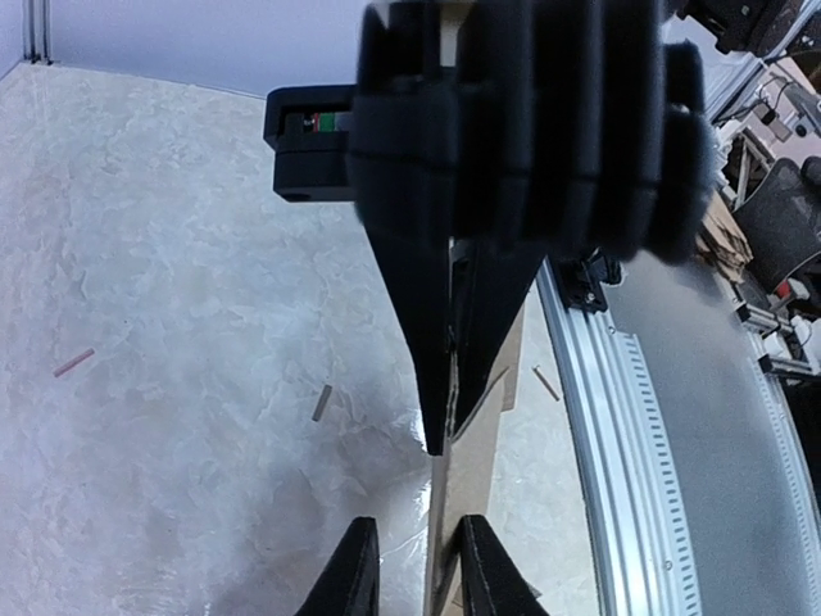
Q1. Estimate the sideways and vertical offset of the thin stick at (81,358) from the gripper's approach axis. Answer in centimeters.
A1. 23.5 to the left, then 6.0 down

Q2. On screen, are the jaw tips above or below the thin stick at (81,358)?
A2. below

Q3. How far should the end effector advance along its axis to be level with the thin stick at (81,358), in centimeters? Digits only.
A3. 15.8

